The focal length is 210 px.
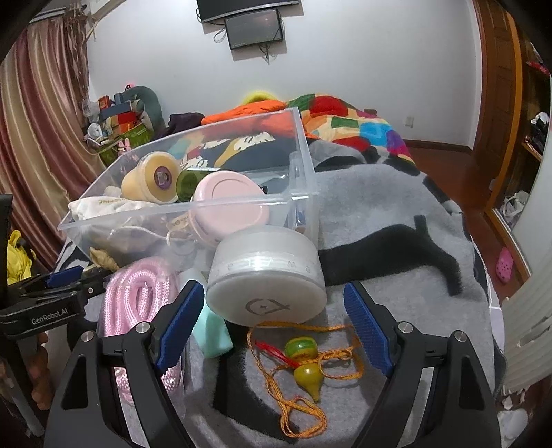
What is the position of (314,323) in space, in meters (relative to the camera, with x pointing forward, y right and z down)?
(0.127, 0.027, 0.062)

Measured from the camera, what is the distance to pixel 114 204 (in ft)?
0.543

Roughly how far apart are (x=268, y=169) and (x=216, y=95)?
162.1cm

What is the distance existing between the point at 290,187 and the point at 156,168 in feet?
0.505

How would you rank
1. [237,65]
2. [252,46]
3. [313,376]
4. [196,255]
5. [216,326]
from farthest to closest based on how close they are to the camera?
[237,65] → [252,46] → [196,255] → [216,326] → [313,376]

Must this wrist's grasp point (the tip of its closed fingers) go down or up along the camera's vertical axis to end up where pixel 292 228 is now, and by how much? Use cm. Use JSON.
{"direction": "up", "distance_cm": 3.7}

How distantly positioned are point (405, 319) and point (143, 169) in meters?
0.272

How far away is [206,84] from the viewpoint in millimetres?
1374

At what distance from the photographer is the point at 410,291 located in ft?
0.419

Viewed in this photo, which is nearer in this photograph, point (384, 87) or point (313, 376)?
point (313, 376)

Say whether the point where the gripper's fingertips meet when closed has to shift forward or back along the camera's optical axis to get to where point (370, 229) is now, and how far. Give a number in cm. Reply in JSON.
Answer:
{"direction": "forward", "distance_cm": 4.4}

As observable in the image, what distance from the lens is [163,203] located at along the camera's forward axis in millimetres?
217

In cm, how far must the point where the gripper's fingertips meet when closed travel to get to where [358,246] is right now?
7.8

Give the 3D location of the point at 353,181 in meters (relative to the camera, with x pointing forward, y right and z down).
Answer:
(0.200, 0.081, -0.048)

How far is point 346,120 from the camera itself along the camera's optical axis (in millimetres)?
649

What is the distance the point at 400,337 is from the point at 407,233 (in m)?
0.112

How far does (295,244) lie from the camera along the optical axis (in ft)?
0.337

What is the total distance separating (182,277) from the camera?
0.149 meters

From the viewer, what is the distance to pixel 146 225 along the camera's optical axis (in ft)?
0.409

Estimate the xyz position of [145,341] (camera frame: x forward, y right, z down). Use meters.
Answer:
(0.062, -0.048, 0.043)

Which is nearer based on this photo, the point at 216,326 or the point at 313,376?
the point at 313,376

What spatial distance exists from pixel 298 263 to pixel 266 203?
1.33 inches

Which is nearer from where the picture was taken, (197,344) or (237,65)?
(197,344)

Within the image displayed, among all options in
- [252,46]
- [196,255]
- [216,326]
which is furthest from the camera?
[252,46]

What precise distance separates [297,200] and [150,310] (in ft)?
0.412

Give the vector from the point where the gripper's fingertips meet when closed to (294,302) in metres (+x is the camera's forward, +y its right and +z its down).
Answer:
(-0.026, 0.010, 0.001)

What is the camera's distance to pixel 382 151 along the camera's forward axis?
1.348ft
